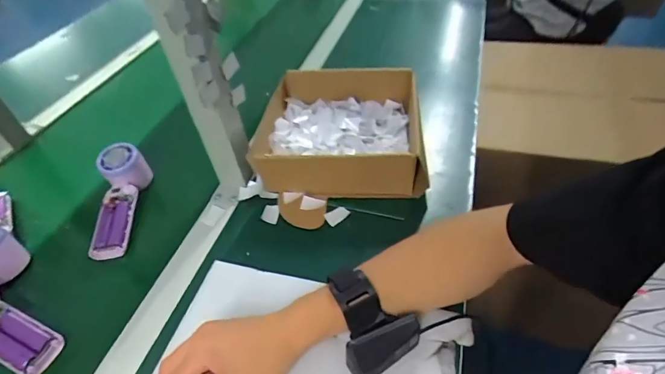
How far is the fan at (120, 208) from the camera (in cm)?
52.8
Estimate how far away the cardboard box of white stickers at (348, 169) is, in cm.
56.4
